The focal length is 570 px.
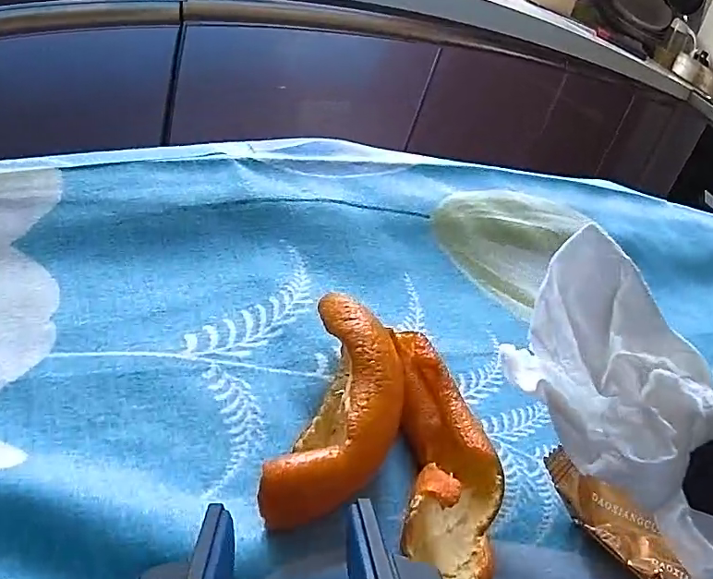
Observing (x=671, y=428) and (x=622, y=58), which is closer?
(x=671, y=428)

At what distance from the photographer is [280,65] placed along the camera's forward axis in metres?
0.48

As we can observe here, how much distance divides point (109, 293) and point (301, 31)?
1.308 ft

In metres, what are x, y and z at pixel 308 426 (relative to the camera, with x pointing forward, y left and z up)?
(0.141, 0.012, -0.035)

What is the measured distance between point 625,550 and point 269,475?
103mm

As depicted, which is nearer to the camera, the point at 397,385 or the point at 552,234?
the point at 397,385

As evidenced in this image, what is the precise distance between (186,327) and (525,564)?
113 mm

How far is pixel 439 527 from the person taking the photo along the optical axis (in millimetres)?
129

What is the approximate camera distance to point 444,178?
26.5 centimetres

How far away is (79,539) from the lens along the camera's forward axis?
96 millimetres

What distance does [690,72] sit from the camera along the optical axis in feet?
4.47

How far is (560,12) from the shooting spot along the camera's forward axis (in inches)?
45.40

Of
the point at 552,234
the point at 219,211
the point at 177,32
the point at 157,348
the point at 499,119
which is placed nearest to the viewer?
the point at 157,348

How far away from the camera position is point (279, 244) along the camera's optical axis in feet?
0.64

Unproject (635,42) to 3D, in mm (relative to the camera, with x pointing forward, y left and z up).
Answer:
(1485, -869, 785)

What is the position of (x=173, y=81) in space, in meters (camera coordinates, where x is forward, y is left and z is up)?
(0.428, 0.143, 0.174)

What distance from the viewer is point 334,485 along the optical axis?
124 millimetres

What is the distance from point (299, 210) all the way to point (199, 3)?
29.4 cm

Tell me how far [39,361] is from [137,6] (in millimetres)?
344

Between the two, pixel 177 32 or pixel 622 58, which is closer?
pixel 177 32

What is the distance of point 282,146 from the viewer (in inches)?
9.57

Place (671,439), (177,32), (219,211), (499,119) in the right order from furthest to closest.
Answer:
(499,119), (177,32), (219,211), (671,439)

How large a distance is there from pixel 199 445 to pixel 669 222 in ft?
1.19
